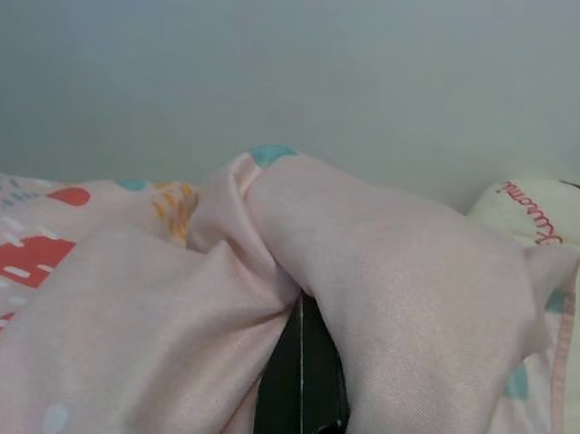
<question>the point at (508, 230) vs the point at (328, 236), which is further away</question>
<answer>The point at (508, 230).</answer>
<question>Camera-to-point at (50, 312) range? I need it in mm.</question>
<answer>Approx. 93 mm.</answer>
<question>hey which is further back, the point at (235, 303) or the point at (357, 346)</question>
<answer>The point at (235, 303).</answer>
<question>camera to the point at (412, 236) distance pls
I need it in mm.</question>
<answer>Approx. 90 mm.</answer>
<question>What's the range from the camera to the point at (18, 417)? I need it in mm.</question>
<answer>Approx. 77 mm.</answer>
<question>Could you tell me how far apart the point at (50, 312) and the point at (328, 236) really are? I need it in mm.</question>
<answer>Approx. 60 mm.</answer>
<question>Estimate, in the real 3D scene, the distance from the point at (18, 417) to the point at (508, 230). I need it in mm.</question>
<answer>Approx. 731 mm.</answer>
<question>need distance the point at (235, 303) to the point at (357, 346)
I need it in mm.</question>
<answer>Approx. 34 mm.</answer>
